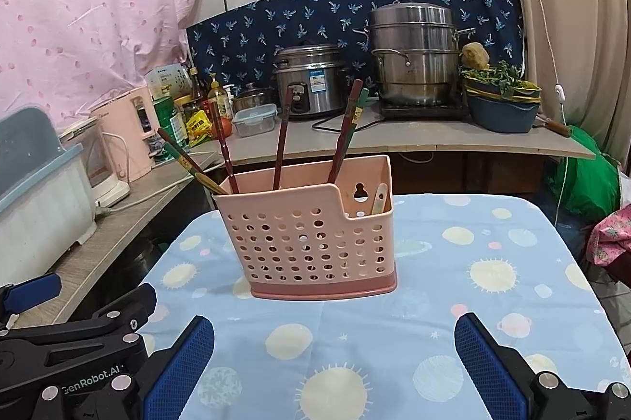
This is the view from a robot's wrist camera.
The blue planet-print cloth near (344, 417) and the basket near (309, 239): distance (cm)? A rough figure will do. I'd say 18 cm.
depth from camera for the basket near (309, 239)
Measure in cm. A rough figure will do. Its depth is about 31 cm.
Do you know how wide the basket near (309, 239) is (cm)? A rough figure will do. About 18 cm across.
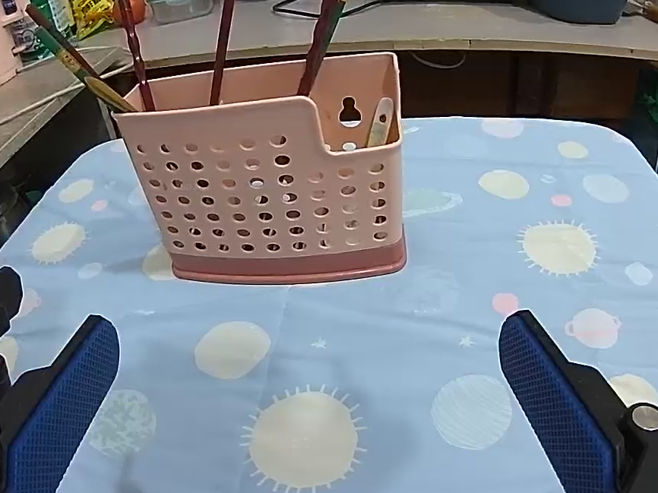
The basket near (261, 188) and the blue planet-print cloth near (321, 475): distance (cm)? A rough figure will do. I'd say 18 cm.
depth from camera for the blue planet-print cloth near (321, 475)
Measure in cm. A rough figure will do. Its depth is about 22 cm.
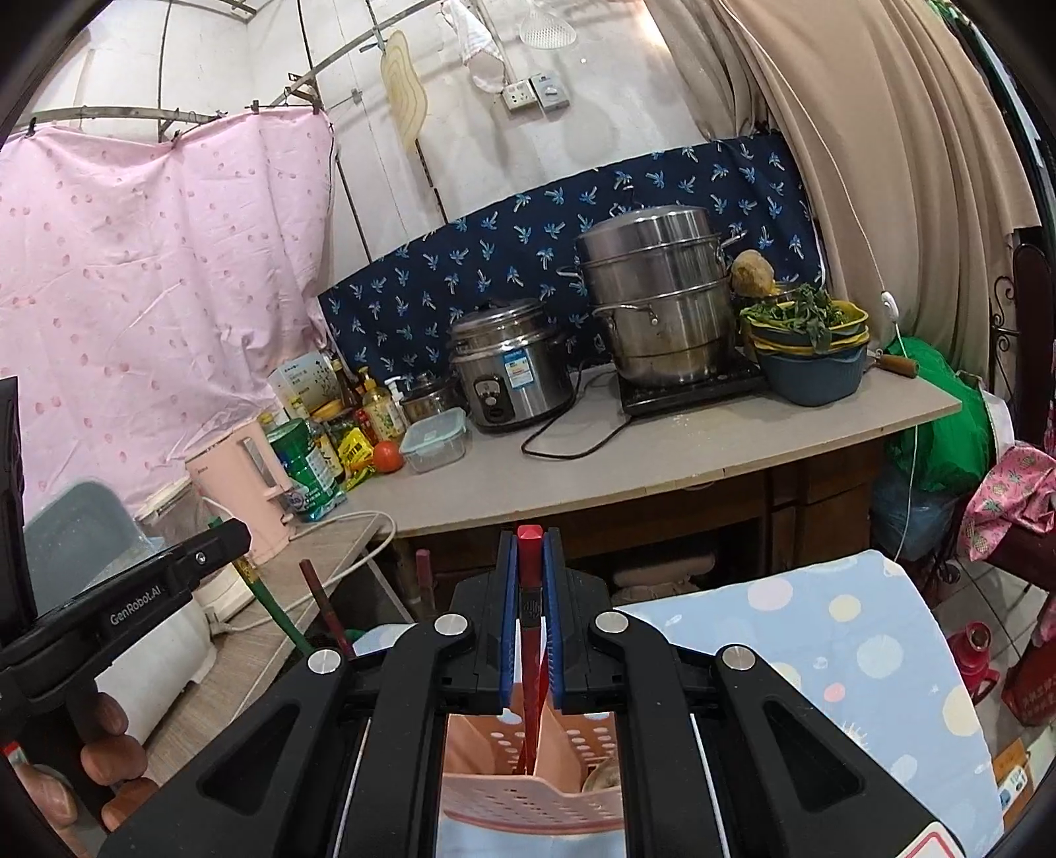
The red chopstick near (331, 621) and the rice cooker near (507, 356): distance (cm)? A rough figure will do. I'd say 67 cm.
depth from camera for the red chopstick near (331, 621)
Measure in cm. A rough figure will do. Its depth is about 23 cm.
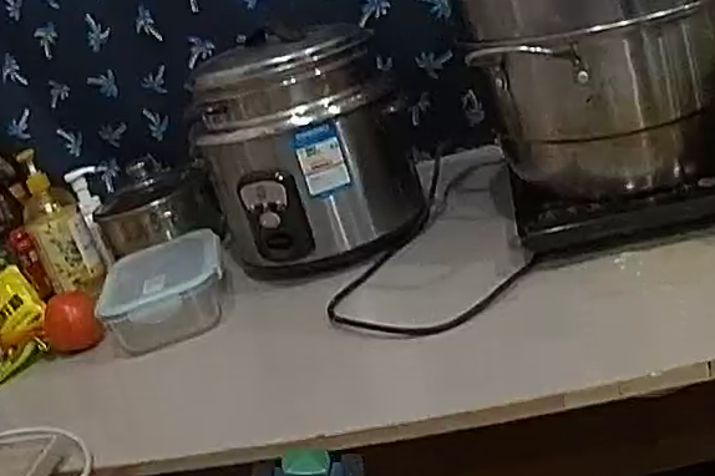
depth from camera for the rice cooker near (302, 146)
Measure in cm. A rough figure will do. Its depth is about 83 cm.
